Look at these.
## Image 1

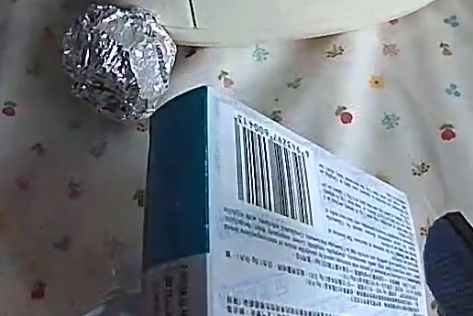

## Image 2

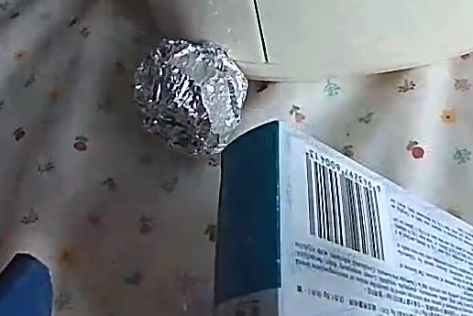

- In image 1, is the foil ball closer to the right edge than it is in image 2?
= no
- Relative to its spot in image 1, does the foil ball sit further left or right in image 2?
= right
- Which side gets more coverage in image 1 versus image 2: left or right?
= right
